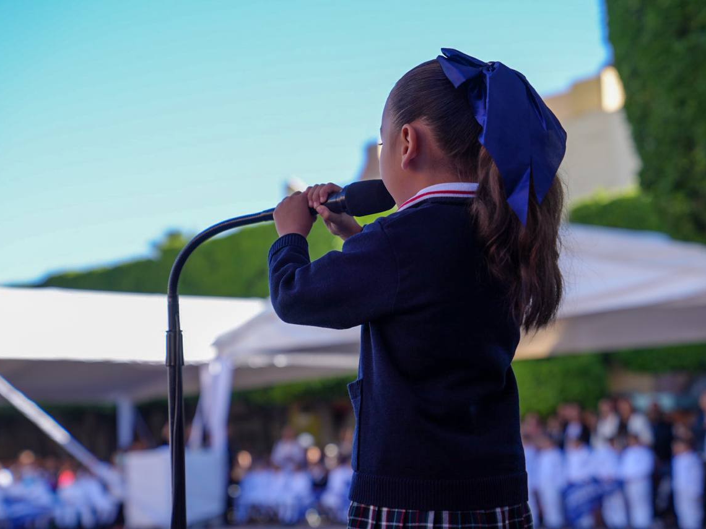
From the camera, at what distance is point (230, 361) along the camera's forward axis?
8.14 metres

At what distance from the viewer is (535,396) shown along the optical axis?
12744 millimetres

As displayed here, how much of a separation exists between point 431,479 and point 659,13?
24.9 ft

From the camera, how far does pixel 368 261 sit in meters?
1.14

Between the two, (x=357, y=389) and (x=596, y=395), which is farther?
(x=596, y=395)

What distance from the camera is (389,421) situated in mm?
1148

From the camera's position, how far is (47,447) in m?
18.7

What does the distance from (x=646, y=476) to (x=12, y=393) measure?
6020mm

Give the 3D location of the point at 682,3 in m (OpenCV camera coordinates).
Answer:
(3.18, -2.52, 7.44)

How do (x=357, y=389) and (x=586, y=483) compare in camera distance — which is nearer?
(x=357, y=389)

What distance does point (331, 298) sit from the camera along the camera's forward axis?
115 centimetres

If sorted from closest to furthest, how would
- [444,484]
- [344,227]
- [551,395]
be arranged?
[444,484]
[344,227]
[551,395]

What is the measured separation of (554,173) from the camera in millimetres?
1212

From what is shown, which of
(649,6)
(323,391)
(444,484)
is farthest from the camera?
(323,391)

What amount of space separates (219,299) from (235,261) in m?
9.69

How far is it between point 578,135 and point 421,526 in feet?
64.0

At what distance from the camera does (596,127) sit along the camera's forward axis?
1921 cm

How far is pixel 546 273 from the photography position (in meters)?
1.22

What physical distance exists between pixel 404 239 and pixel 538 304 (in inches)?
10.1

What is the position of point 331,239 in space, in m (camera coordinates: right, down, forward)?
(-0.41, -0.48, 14.74)

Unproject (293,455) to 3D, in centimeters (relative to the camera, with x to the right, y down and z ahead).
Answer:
(-84, 269, 1081)

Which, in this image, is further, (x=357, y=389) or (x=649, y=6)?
(x=649, y=6)

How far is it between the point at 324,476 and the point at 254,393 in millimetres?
6346
